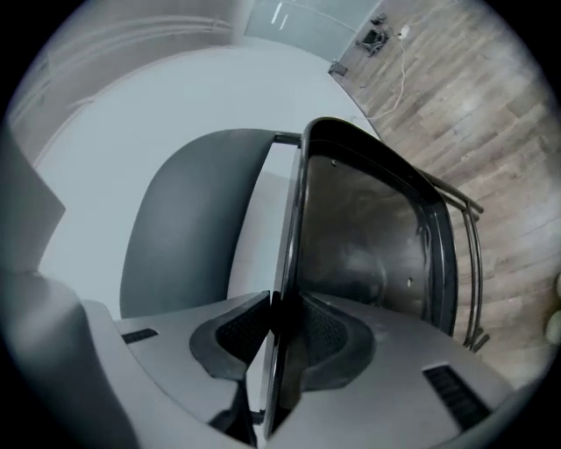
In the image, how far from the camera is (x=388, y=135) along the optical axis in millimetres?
715

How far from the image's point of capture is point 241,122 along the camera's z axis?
308mm

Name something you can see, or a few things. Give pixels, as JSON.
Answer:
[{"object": "seat", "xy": [376, 238]}]

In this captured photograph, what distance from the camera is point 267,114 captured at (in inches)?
14.24

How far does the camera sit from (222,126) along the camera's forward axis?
28.1cm

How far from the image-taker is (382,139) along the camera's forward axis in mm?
774

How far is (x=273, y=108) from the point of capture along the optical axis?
0.39 metres

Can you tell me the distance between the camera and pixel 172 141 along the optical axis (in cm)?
22.0

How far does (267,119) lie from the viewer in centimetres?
35.0
